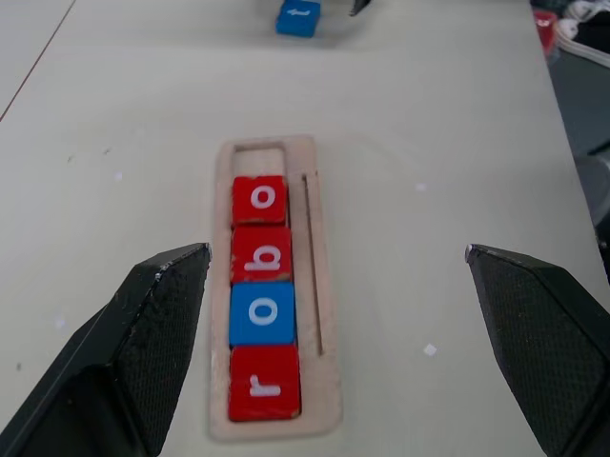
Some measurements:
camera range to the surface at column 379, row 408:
17 centimeters.
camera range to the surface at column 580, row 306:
7 centimeters.
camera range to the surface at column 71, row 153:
24 centimeters.
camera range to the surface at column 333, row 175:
23 centimeters.
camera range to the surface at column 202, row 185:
23 centimeters.
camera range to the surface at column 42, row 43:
29 centimeters.
